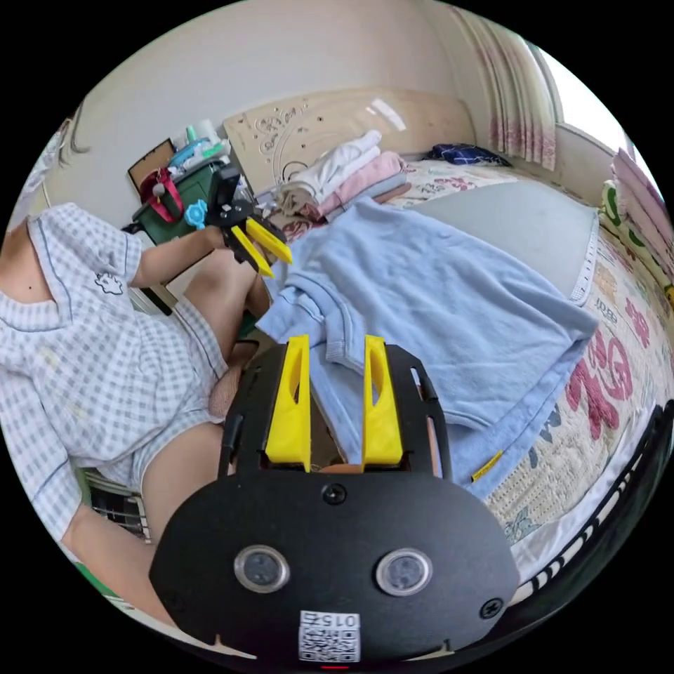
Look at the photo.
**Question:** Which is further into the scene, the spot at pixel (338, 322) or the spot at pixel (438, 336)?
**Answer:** the spot at pixel (338, 322)

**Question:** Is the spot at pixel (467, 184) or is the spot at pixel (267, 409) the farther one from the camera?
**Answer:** the spot at pixel (467, 184)

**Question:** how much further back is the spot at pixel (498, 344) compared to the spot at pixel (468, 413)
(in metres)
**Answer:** 0.029 m

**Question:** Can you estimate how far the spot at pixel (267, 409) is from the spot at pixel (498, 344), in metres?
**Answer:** 0.276 m

